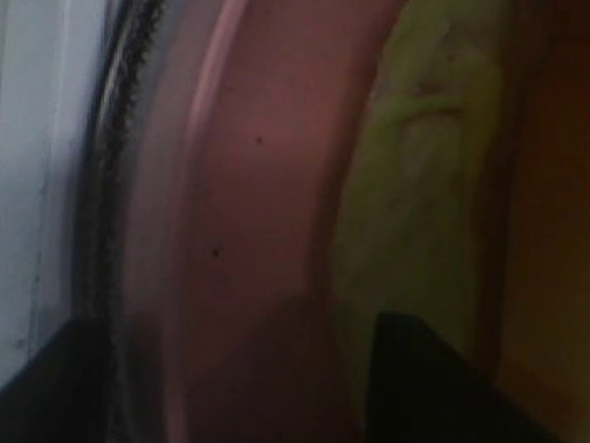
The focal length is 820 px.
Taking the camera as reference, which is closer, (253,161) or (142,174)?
(142,174)

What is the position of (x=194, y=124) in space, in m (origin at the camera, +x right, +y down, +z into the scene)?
(-0.014, -0.014, 0.116)

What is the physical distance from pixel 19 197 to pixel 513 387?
0.100m

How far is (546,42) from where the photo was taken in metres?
0.165

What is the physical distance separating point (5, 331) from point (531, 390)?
0.099m

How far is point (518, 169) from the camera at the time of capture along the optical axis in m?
0.165

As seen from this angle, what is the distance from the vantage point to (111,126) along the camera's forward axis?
0.141m

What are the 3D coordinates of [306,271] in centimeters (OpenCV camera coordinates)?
(0.2, 1.0, 16.5)

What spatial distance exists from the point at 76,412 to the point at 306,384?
72 mm

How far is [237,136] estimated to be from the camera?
15.5 cm

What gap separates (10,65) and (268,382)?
80 millimetres

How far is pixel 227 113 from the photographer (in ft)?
0.504

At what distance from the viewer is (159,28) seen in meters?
0.139

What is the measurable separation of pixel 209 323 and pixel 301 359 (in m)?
0.022

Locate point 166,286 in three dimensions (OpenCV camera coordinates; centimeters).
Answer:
(-1.9, 0.9, 12.0)

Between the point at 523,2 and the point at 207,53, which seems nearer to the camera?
the point at 207,53

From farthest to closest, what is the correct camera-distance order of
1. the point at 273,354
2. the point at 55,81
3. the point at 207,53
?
the point at 273,354, the point at 55,81, the point at 207,53

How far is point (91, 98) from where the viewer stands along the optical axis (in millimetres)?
142

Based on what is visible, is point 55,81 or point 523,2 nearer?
point 55,81

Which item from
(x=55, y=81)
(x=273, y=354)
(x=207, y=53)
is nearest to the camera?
(x=207, y=53)

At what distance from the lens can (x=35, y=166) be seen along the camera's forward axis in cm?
14.6

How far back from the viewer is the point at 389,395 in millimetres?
115

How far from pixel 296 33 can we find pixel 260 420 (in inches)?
2.95
